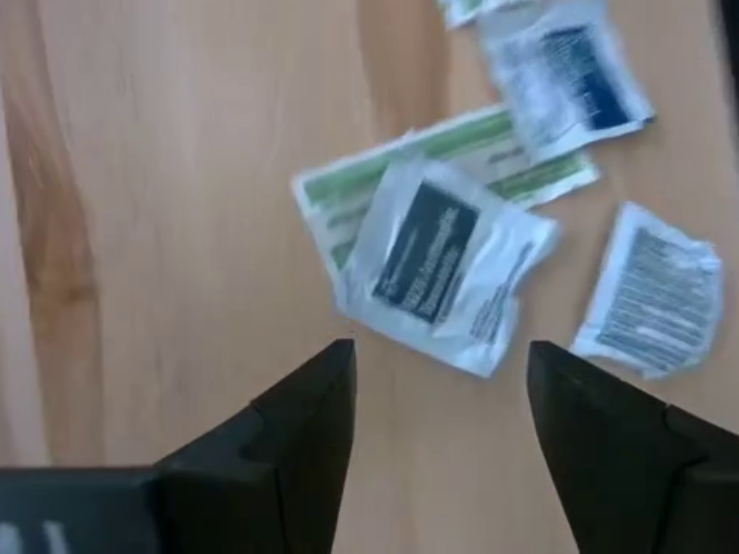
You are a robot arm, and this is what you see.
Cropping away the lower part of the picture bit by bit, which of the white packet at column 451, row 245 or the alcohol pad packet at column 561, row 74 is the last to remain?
the alcohol pad packet
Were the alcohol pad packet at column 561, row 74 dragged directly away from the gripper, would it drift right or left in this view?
right
